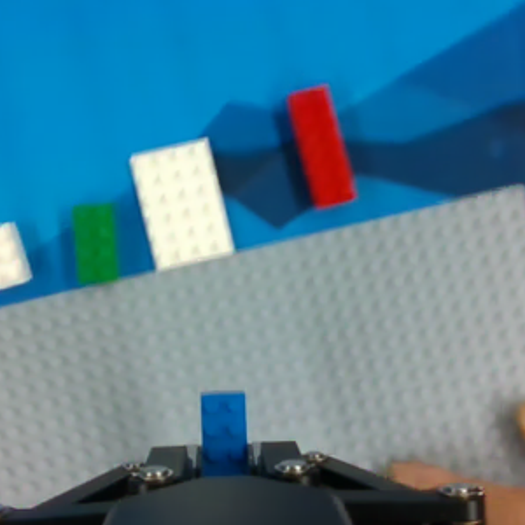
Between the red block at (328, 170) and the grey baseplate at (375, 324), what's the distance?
6.8 centimeters
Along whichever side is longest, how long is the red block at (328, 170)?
4.7 centimeters
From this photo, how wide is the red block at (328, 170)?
1.7 centimeters
